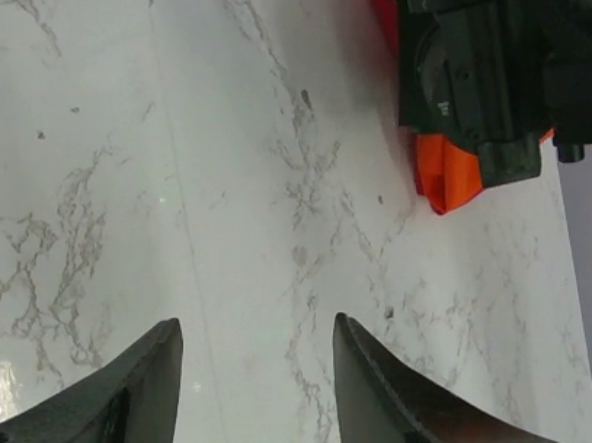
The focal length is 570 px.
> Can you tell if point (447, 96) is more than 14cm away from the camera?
Yes.
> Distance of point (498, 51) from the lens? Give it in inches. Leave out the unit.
9.4
